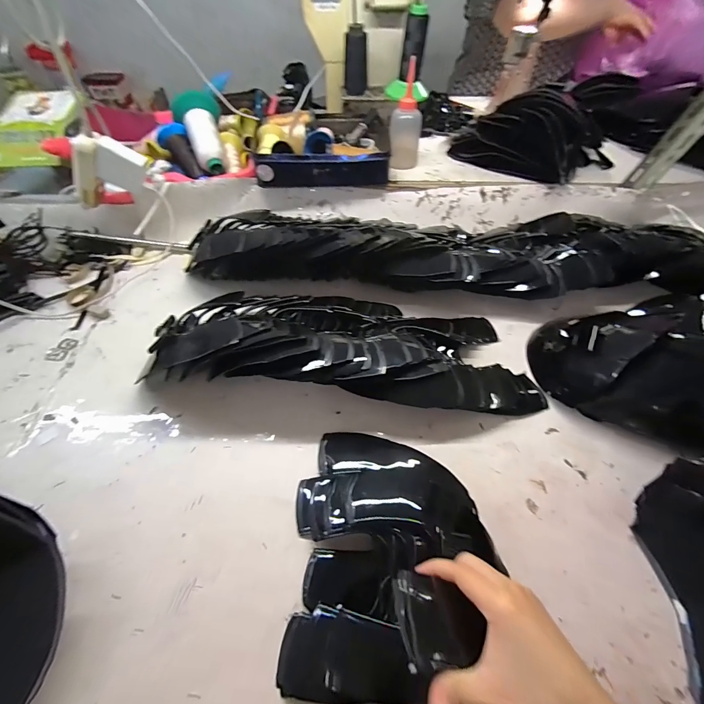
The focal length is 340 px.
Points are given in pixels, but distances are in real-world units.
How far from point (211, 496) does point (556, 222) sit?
692mm

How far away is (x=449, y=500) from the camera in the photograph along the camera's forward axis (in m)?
0.382

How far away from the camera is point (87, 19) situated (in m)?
1.386

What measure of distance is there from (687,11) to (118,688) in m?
1.376

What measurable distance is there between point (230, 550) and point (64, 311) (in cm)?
48.8

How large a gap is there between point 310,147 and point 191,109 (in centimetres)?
23.3

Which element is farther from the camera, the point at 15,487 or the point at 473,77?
the point at 473,77

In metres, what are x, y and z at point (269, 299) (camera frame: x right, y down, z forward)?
(-0.123, -0.078, 0.509)

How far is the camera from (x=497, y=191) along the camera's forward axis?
667mm

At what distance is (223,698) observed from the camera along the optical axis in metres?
0.281

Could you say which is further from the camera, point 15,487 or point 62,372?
point 62,372

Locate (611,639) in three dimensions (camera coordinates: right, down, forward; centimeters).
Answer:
(23.4, 26.0, 30.8)

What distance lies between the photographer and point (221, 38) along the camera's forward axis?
56.30 inches

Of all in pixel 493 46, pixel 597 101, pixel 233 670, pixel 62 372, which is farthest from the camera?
pixel 493 46

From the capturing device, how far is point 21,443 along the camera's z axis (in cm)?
41.8

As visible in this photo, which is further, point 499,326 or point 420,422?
point 499,326

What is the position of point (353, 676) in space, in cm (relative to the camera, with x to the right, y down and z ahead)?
(0.2, 27.6, 29.0)

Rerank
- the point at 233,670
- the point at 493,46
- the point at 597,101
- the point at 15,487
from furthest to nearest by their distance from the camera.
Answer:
the point at 493,46, the point at 597,101, the point at 15,487, the point at 233,670

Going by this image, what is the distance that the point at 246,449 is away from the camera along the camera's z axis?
0.420 meters

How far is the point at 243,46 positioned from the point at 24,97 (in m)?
1.184

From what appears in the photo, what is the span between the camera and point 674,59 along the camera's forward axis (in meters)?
0.724

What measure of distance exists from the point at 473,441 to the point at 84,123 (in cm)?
77.1

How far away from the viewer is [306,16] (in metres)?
0.671
